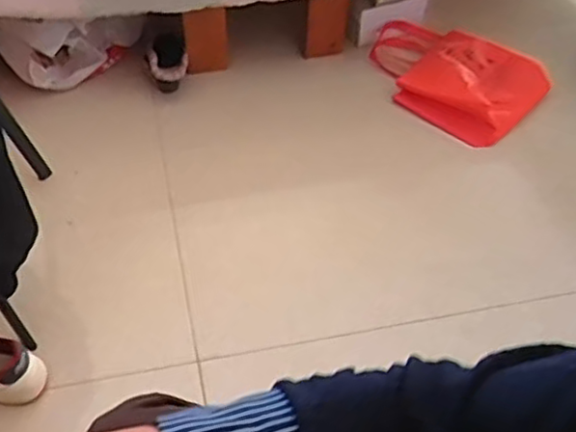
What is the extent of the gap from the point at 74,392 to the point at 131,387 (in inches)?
3.55

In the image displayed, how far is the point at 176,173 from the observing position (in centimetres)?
149.6

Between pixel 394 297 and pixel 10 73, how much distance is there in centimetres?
99.0

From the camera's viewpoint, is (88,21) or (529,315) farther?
(88,21)

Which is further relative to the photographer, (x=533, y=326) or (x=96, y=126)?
(x=96, y=126)

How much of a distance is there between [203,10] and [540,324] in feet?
3.057

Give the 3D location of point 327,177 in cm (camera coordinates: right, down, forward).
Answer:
(9.3, -8.9, 161.5)

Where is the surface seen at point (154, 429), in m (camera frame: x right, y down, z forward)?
(-0.071, 0.113, 0.359)

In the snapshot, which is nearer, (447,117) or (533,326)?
(533,326)

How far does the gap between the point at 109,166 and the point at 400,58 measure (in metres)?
0.716

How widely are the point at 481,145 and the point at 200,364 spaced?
780 millimetres

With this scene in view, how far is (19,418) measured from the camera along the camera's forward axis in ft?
3.490

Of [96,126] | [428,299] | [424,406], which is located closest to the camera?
[424,406]

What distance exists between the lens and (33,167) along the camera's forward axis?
52.81 inches

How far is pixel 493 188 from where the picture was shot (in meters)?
1.620

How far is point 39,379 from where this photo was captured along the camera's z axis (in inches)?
41.74

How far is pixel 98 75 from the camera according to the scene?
62.15 inches

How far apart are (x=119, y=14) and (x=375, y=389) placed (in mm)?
1294

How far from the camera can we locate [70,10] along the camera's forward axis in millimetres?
1373

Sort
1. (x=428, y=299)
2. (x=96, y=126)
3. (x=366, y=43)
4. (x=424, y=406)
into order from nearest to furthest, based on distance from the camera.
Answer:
1. (x=424, y=406)
2. (x=428, y=299)
3. (x=96, y=126)
4. (x=366, y=43)

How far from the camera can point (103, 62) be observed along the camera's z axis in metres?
1.611

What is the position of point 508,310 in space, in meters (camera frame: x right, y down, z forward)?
(0.396, 0.169, 1.238)

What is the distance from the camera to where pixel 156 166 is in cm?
148.2
